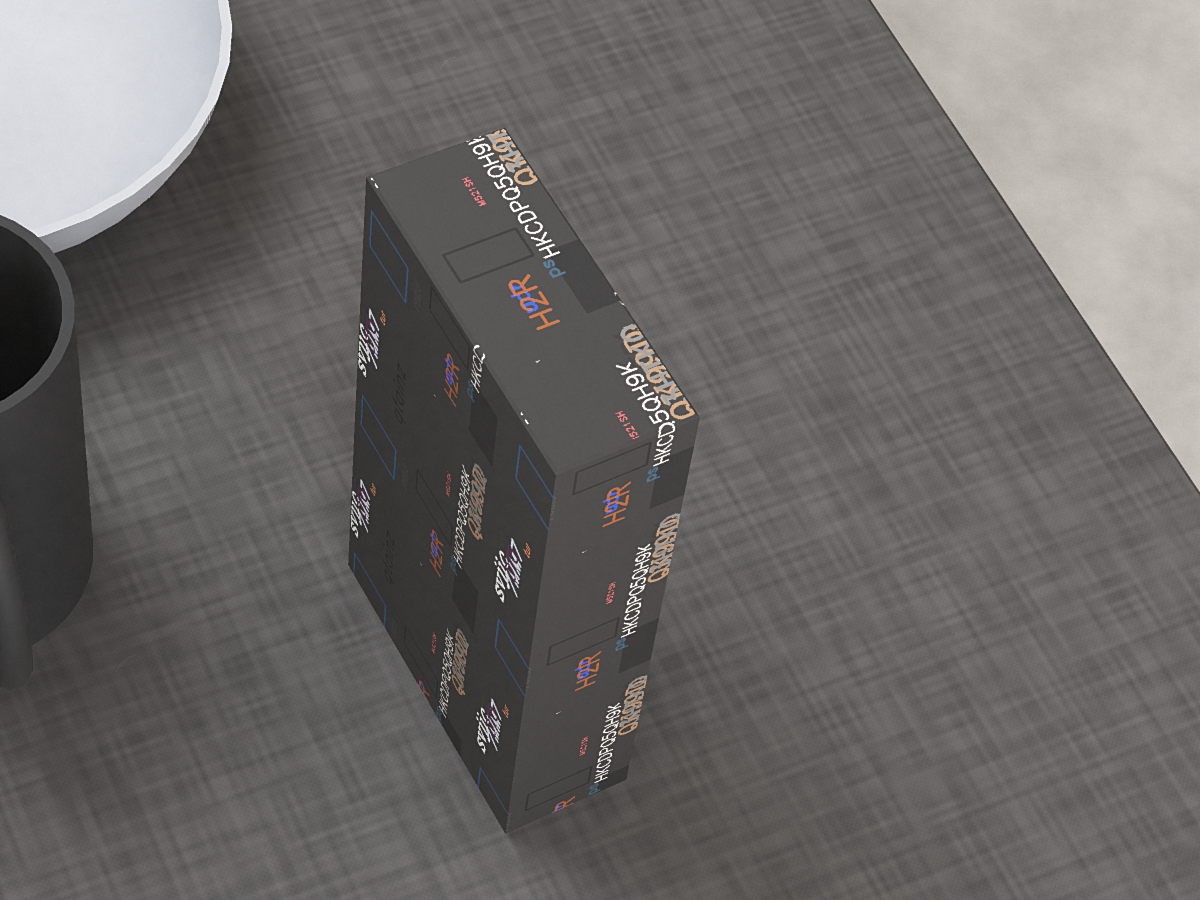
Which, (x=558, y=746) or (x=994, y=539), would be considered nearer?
(x=558, y=746)

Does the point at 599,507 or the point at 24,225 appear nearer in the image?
the point at 599,507

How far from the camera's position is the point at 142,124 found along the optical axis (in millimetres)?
927

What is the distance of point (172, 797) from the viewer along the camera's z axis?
0.813 meters

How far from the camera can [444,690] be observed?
2.681 feet

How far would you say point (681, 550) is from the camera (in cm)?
87.2

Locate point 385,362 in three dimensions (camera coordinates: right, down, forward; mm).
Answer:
(-53, -21, 760)

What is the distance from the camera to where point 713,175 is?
3.121 feet

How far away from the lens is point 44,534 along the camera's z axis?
80.0cm

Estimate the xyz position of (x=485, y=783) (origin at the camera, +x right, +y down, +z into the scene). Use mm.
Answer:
(-30, 88, 814)

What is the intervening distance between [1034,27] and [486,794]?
1282mm

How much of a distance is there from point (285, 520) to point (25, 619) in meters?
0.122

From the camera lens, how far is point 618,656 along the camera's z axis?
2.511ft

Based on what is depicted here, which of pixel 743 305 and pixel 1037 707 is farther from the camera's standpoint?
pixel 743 305

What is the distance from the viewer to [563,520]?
2.283 ft

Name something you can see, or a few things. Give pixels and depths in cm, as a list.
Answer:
- box (511, 474): 70.5 cm

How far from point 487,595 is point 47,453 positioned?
11.8cm

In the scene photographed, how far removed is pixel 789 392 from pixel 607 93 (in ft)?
0.406
